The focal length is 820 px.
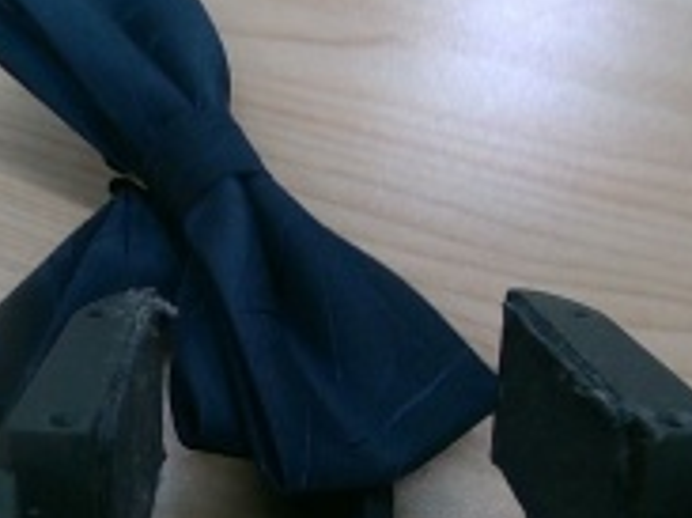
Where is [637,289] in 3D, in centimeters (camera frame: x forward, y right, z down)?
(16.3, 5.5, 0.6)

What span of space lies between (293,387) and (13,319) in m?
0.04

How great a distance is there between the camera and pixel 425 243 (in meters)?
0.16

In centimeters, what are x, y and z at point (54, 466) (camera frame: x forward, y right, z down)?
(6.7, -2.5, 1.8)

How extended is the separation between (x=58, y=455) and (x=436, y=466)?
0.08 meters

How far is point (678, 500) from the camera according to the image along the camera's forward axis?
7.3 cm

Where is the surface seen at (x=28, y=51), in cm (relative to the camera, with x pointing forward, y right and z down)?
(13.8, -5.4, -3.5)

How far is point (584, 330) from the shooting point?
0.09 m

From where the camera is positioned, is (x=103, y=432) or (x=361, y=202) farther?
(x=361, y=202)

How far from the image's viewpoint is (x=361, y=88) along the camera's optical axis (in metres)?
0.18

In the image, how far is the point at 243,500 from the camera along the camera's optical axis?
127 mm

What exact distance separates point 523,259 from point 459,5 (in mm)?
71

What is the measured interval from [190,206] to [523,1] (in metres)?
0.12

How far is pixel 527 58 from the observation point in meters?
0.19

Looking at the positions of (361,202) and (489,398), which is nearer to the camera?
(489,398)

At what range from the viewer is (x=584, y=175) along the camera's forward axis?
0.579ft

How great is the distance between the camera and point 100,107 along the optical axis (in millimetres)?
133

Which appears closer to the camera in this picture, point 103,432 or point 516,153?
point 103,432

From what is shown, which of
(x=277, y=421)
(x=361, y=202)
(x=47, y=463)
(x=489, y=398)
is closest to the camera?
(x=47, y=463)

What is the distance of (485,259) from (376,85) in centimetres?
4.7

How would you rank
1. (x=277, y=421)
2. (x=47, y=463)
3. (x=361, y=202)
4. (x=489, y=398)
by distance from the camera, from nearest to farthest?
(x=47, y=463) < (x=277, y=421) < (x=489, y=398) < (x=361, y=202)

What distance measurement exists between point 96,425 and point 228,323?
1.43 inches

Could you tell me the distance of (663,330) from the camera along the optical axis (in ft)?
0.52
